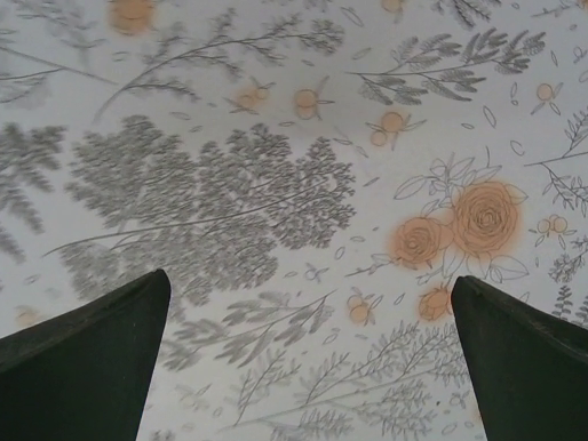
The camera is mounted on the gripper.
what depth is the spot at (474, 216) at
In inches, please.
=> I'd say 10 in.
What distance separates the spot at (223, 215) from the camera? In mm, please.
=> It's roughly 237 mm from the lens.
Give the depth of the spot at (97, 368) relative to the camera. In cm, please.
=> Its depth is about 10 cm.
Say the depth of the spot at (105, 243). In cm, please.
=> I'd say 23 cm.
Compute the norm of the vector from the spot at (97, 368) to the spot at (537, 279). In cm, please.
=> It's about 25 cm.
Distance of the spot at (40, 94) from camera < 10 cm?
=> No
